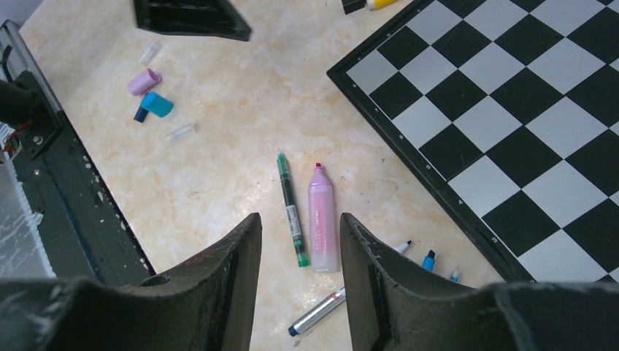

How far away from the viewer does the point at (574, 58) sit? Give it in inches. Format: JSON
{"result_in": 9.5}
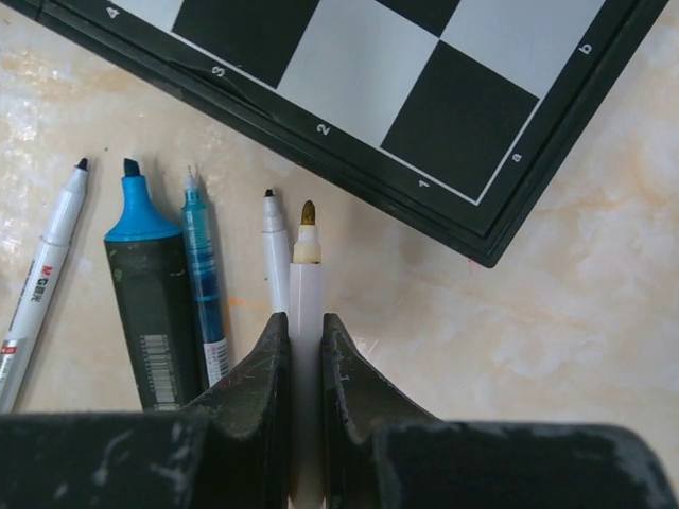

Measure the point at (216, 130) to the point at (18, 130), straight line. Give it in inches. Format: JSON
{"result_in": 2.9}
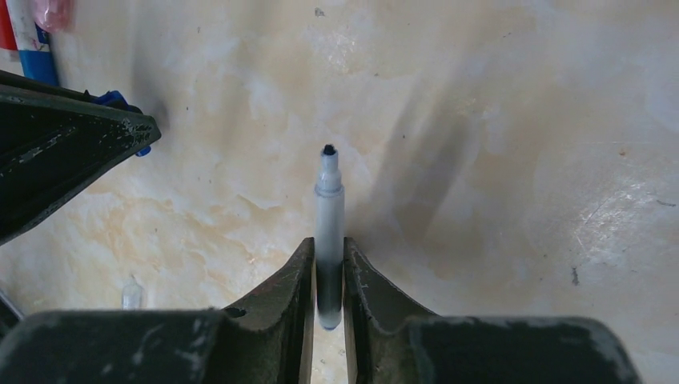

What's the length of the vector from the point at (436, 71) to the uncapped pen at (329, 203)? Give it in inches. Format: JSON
{"result_in": 2.3}
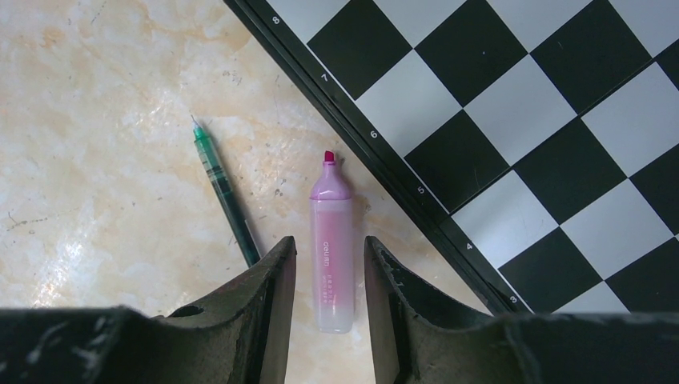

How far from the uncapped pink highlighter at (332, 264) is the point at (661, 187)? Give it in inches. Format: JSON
{"result_in": 6.3}
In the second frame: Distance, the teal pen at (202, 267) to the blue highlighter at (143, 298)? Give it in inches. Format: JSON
{"result_in": 0.9}
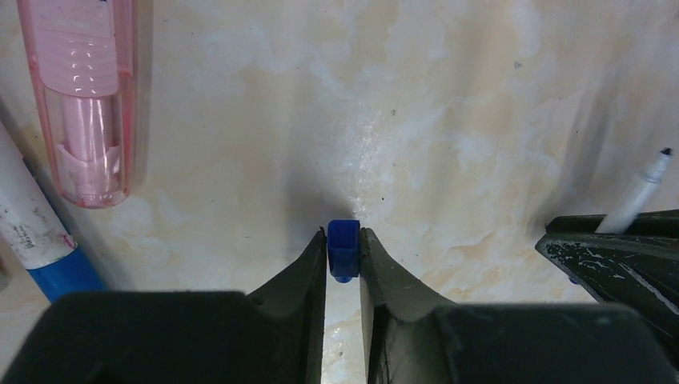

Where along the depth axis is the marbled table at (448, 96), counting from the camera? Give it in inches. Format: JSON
{"result_in": 5.9}
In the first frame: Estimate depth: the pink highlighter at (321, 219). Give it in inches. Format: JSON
{"result_in": 11.3}
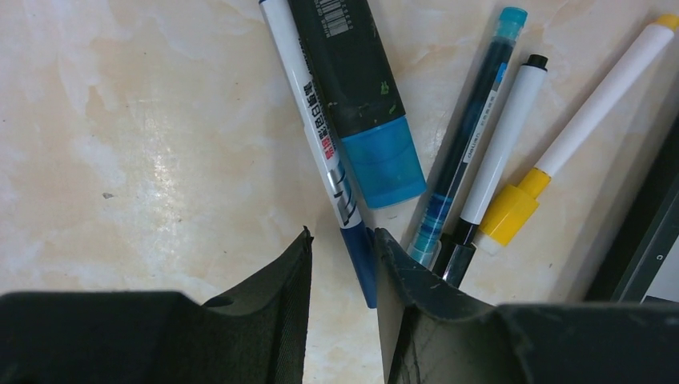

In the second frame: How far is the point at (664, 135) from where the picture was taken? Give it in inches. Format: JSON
{"result_in": 6.4}
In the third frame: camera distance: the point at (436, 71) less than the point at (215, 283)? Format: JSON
{"result": true}
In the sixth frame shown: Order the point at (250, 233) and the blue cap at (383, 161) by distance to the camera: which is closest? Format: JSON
{"result": "blue cap at (383, 161)"}
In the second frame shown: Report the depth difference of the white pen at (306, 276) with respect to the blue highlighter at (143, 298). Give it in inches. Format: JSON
{"result_in": -1.7}
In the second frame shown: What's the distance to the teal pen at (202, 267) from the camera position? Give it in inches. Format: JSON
{"result_in": 6.4}
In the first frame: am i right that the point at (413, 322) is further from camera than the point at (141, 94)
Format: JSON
{"result": false}
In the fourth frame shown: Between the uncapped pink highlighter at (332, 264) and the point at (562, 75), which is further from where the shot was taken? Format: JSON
{"result": "uncapped pink highlighter at (332, 264)"}
